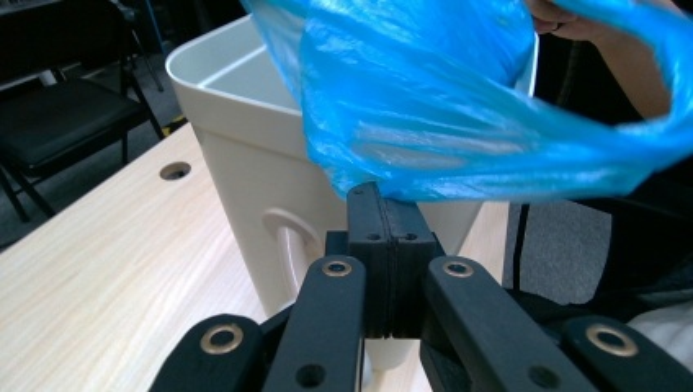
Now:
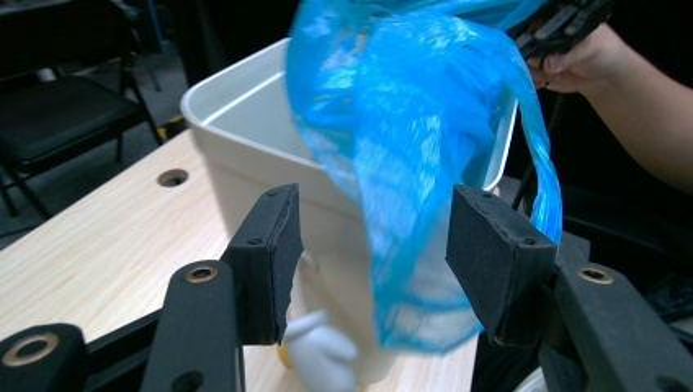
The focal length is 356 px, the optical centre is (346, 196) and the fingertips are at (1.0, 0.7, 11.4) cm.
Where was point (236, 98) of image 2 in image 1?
[235, 61]
